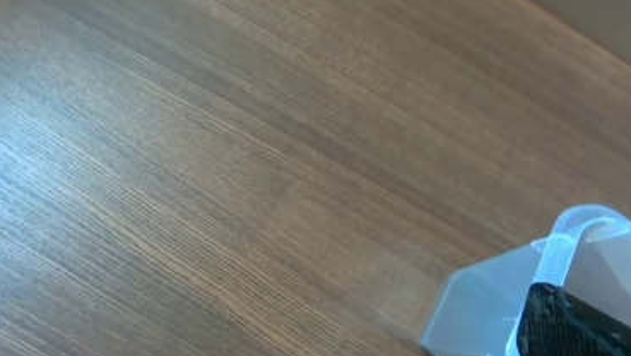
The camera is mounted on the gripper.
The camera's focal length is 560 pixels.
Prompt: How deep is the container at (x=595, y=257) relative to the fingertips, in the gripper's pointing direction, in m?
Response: 0.171 m

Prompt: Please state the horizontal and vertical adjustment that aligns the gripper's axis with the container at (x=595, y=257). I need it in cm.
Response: right: 18.8 cm, down: 13.5 cm

